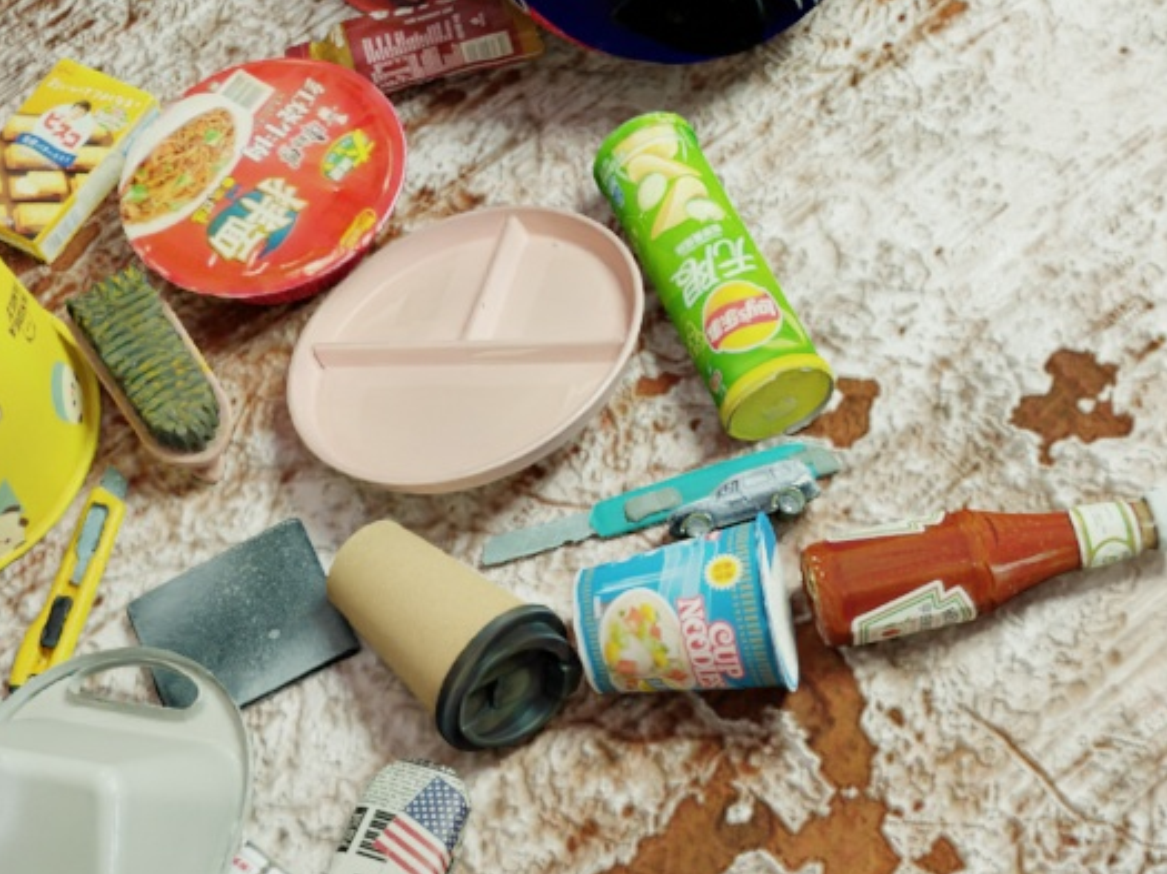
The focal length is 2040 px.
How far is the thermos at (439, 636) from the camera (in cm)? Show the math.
Opposite edges: (356, 531), (549, 722)
Real size across the view: about 15.3 cm
Size in pixels = sqrt((549 - 356)^2 + (722 - 531)^2) = 272 px
Depth = focal length * real size / size in pixels = 2040 * 15.3 / 272 = 114.8 cm
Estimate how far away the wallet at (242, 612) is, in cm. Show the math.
Opposite edges: (138, 643), (318, 555)
Real size across the view: about 11.8 cm
Size in pixels = sqrt((318 - 138)^2 + (643 - 555)^2) = 200 px
Depth = focal length * real size / size in pixels = 2040 * 11.8 / 200 = 120.4 cm
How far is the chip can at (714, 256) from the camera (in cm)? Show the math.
Opposite edges: (630, 118), (796, 431)
Real size across the view: about 21.7 cm
Size in pixels = sqrt((796 - 630)^2 + (431 - 118)^2) = 354 px
Depth = focal length * real size / size in pixels = 2040 * 21.7 / 354 = 125.1 cm
